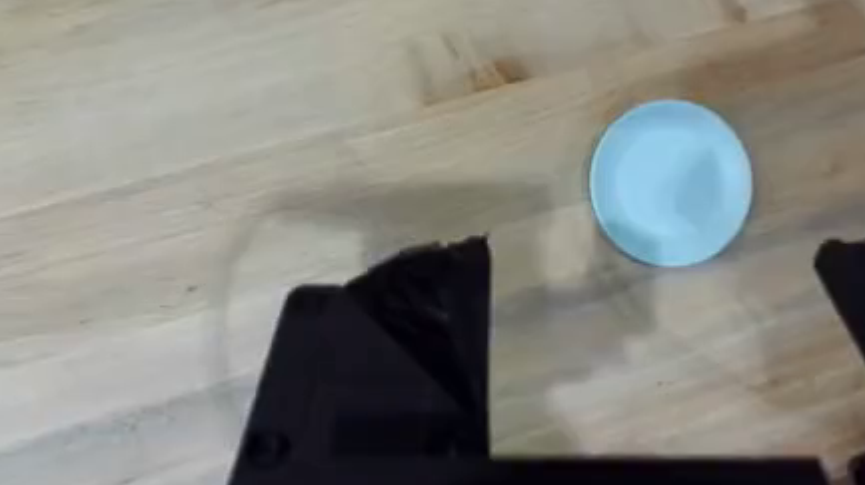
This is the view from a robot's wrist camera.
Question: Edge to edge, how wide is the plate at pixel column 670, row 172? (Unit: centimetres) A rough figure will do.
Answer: 11cm

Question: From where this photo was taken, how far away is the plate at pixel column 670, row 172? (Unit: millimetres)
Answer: 503mm

